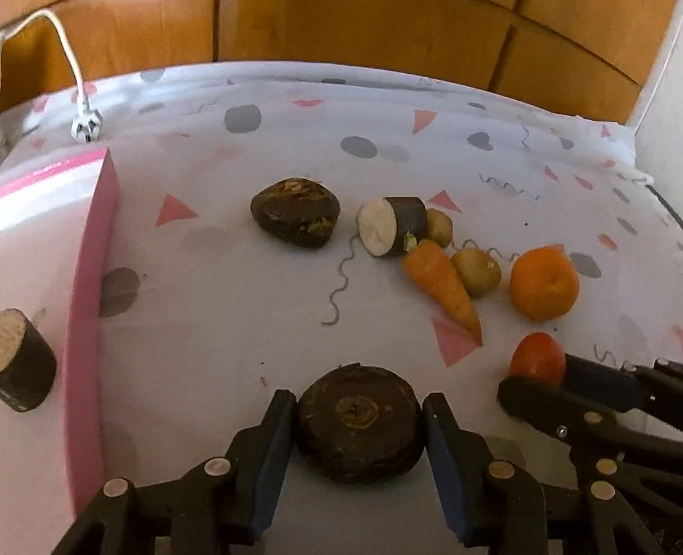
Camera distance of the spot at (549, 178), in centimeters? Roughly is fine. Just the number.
32

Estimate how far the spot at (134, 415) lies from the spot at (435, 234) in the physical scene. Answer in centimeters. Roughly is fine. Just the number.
17

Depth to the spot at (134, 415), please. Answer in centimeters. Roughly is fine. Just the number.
11

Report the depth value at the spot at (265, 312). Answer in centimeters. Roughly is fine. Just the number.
15

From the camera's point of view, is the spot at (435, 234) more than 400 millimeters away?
Nope.

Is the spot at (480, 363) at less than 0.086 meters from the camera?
Nope.

